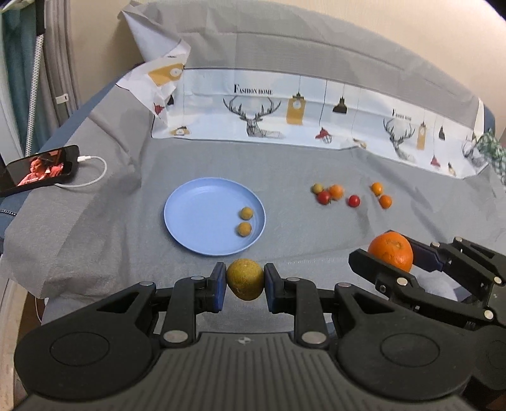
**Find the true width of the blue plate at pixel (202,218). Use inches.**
around 7.7 inches

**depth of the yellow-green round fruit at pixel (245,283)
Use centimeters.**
around 12.7 centimeters

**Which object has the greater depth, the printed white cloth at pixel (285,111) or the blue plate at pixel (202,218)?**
the printed white cloth

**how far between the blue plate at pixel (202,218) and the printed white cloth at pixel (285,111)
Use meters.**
around 0.501 meters

